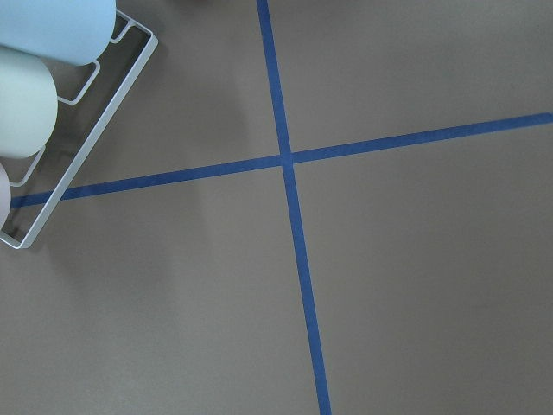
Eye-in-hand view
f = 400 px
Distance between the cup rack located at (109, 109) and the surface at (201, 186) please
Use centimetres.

roughly 10.7cm

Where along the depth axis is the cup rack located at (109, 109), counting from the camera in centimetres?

roughly 35.7cm

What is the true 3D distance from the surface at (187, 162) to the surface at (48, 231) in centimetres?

roughly 14.1cm

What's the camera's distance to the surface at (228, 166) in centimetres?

roughly 35.9cm

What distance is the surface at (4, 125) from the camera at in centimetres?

roughly 25.1cm

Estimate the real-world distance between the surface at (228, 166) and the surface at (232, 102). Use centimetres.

roughly 5.8cm

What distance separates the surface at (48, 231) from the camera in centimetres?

roughly 36.5cm

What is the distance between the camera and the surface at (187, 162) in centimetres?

roughly 36.1cm

